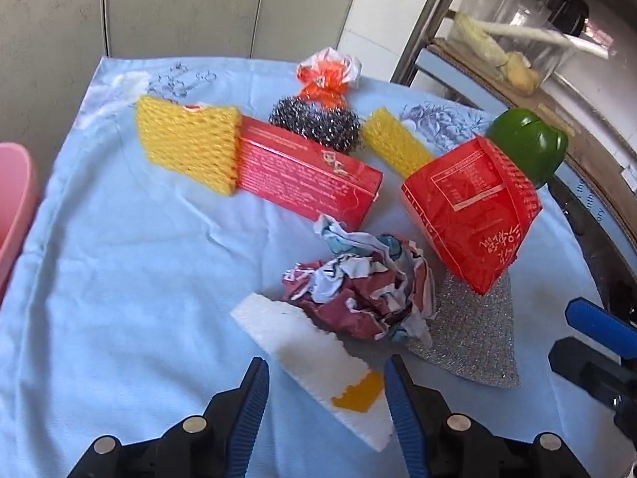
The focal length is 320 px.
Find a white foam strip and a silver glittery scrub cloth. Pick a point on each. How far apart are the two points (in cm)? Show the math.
White foam strip: at (301, 353), depth ≈ 14.4 cm
Silver glittery scrub cloth: at (475, 342), depth ≈ 18.1 cm
Gap across the image ≈ 10.5 cm
Depth gap = 18.1 − 14.4 = 3.7 cm
Total distance = √(gap across the image² + depth gap²) = √(10.5² + 3.7²) = 11.1 cm
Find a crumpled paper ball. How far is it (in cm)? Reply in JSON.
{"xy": [367, 291], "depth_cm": 13.5}
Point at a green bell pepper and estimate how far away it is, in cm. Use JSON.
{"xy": [529, 144], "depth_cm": 25.2}
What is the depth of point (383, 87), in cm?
29.9
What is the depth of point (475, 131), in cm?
31.9
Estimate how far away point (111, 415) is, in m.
0.12
